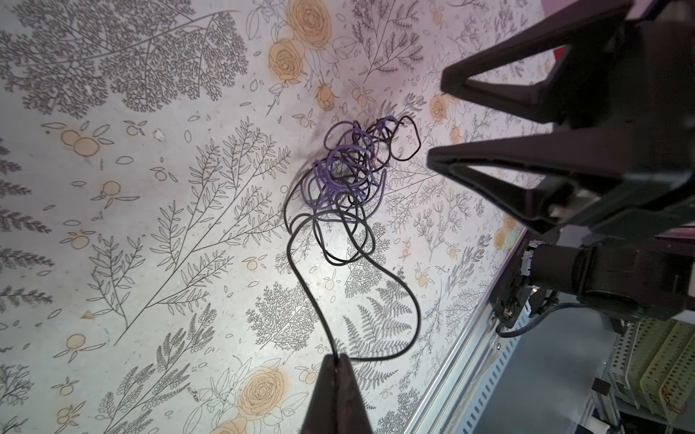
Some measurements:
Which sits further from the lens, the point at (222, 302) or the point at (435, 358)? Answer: point at (435, 358)
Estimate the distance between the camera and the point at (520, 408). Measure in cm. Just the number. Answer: 41.5
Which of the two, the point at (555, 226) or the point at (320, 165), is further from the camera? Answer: point at (320, 165)
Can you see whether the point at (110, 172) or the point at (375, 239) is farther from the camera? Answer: point at (375, 239)
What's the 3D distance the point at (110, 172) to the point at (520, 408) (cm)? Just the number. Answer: 61.8
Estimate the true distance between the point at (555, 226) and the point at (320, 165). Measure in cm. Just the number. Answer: 16.0
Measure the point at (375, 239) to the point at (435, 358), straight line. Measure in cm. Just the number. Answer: 17.8
